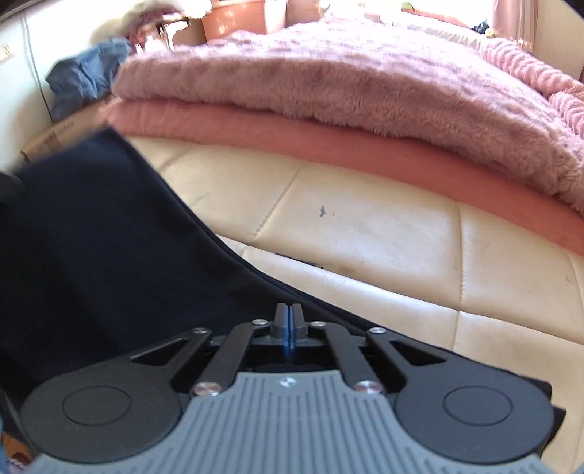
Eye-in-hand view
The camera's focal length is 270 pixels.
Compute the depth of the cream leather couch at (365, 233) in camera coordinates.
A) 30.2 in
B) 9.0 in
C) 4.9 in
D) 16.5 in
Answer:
B
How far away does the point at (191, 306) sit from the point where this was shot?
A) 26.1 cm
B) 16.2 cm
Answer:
B
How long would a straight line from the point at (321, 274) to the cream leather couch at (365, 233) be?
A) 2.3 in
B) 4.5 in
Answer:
A
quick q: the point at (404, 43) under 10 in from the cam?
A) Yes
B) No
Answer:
B
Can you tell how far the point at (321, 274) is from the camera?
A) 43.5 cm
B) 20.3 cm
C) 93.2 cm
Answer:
B
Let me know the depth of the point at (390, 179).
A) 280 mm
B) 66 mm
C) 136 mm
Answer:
A
